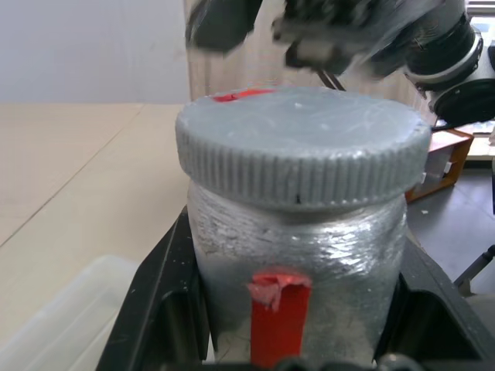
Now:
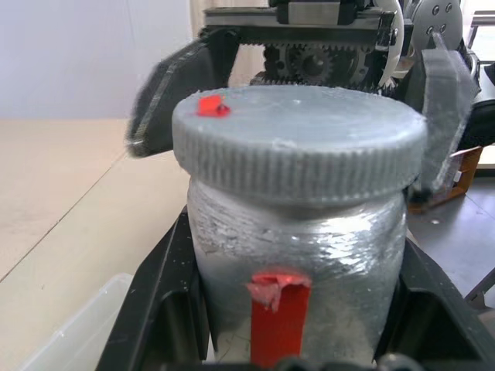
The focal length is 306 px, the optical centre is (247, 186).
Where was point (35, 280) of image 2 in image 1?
[19, 263]
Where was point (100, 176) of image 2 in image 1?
[87, 160]
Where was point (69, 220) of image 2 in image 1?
[56, 203]
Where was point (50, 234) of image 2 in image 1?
[35, 217]
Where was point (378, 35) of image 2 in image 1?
moved
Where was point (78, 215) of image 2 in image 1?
[65, 198]
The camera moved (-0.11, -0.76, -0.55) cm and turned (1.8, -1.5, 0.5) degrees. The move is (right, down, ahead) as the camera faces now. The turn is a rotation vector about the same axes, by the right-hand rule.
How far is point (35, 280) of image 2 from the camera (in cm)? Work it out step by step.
Match in image 1: (19, 263)
Lens distortion: small
With the camera's turn undone = (19, 263) rotated by (-1.8, 1.5, -0.5) degrees = (30, 274)
Shift in y = 274 − 280 = -6 px, too small to triangulate
Depth ≈ 28.1 cm
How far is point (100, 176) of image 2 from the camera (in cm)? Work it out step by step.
Match in image 1: (87, 160)
Lens distortion: small
With the camera's turn undone = (87, 160) rotated by (-1.8, 1.5, -0.5) degrees = (97, 171)
Shift in y = 171 − 176 = -5 px, too small to triangulate
Depth ≈ 45.6 cm
